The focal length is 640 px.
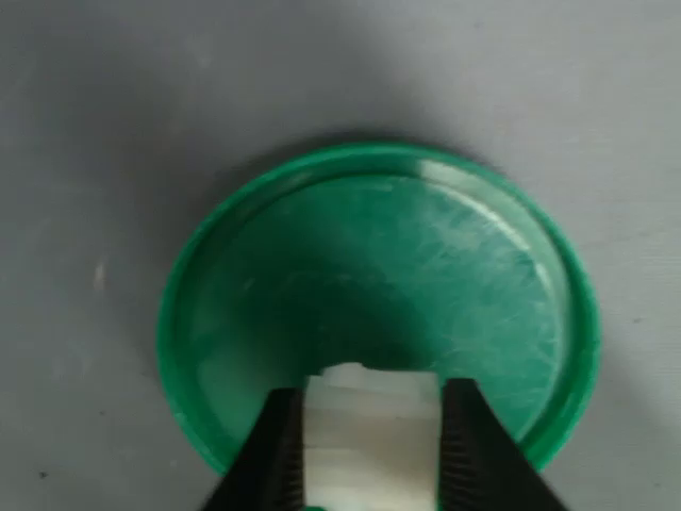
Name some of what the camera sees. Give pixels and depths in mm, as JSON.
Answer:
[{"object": "green lid", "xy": [468, 278], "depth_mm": 132}, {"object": "white terminal", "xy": [369, 442], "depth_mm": 113}]

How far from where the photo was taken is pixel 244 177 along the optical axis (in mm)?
130

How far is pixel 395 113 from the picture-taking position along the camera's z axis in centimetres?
12.4

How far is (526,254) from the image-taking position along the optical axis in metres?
0.13

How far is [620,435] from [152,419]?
106 millimetres

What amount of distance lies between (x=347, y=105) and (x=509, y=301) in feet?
0.17

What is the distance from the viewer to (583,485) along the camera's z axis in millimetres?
149

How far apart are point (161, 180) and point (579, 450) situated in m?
0.11

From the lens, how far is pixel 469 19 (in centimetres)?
11.6

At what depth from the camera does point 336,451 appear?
0.372 ft

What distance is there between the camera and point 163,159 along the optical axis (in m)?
0.13

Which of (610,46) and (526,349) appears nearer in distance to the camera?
(610,46)

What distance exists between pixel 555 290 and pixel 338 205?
4.8cm

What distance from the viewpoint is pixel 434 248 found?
0.428 ft

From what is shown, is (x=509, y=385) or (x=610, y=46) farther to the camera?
(x=509, y=385)

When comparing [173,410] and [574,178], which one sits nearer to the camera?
[574,178]

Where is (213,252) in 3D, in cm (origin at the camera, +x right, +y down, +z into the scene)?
(-2.6, 0.0, 13.4)

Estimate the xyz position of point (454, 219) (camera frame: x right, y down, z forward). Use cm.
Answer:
(2.3, -0.7, 12.8)
